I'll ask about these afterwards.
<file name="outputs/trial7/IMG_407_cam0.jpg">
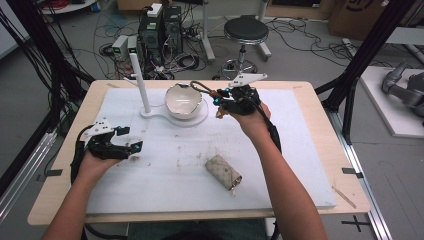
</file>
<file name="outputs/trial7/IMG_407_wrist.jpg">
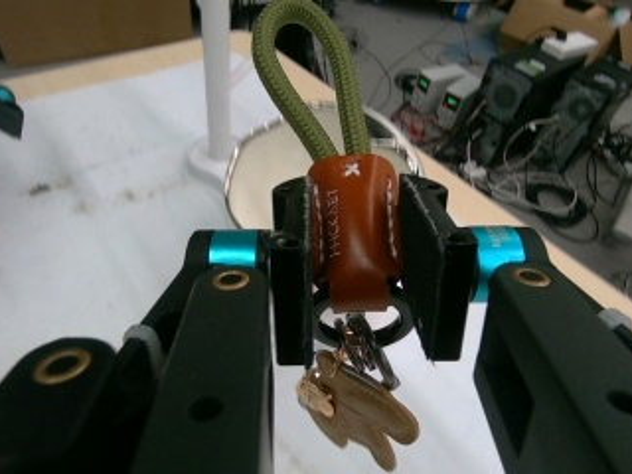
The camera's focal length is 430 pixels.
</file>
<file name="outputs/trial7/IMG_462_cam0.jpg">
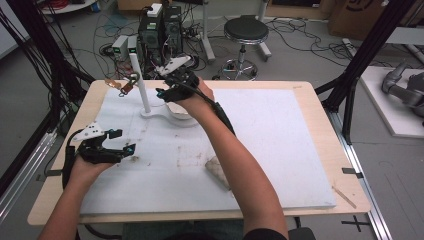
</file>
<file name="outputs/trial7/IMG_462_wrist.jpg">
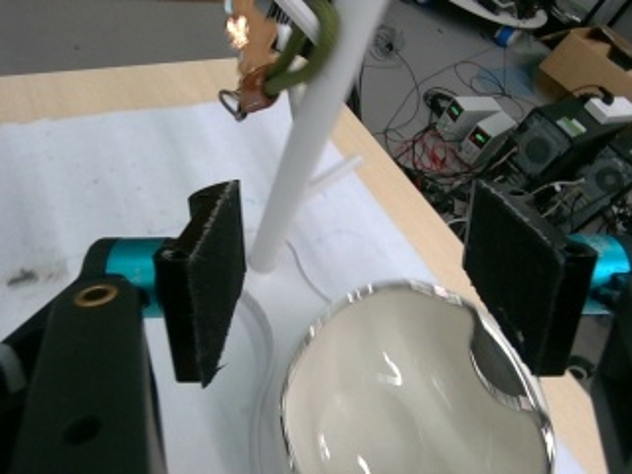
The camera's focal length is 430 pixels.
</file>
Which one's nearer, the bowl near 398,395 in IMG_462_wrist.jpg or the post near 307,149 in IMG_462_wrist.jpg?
Between the bowl near 398,395 in IMG_462_wrist.jpg and the post near 307,149 in IMG_462_wrist.jpg, the one closer to the camera is the post.
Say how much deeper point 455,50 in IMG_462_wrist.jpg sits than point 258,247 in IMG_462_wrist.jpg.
The camera's distance to point 455,50 in IMG_462_wrist.jpg is greater than its distance to point 258,247 in IMG_462_wrist.jpg by 1.91 m.
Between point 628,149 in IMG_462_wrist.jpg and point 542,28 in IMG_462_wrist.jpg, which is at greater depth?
Of point 628,149 in IMG_462_wrist.jpg and point 542,28 in IMG_462_wrist.jpg, the more remote from the camera is point 542,28 in IMG_462_wrist.jpg.
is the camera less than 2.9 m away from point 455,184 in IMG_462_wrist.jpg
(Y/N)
Y
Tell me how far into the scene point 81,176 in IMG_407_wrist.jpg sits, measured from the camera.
Point 81,176 in IMG_407_wrist.jpg is at a depth of 0.37 m.
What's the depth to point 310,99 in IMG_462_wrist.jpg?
Measured from the camera, point 310,99 in IMG_462_wrist.jpg is 0.20 m away.
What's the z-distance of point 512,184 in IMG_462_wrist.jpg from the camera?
Seen from the camera, point 512,184 in IMG_462_wrist.jpg lies at a depth of 1.40 m.
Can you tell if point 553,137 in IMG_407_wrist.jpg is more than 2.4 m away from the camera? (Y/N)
N
